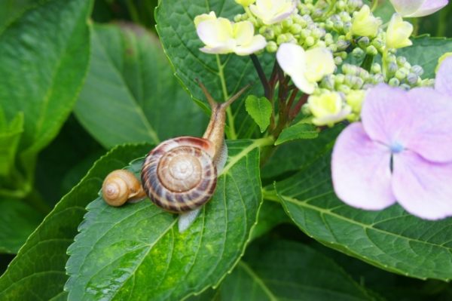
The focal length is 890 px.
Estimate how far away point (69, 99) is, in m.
0.40
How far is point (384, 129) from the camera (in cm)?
29.2
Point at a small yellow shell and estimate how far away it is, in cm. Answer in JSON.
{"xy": [121, 188], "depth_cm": 31.4}
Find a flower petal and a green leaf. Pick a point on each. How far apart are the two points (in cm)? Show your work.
Flower petal: at (361, 170), depth: about 28.6 cm
Green leaf: at (133, 90), depth: about 44.1 cm
Difference in the image plane: about 9.7 cm
Depth difference = 44.1 - 28.6 = 15.5 cm
Total distance = sqrt(difference in the image plane^2 + depth difference^2) = sqrt(9.7^2 + 15.5^2) = 18.3 cm
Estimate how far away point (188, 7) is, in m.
0.35
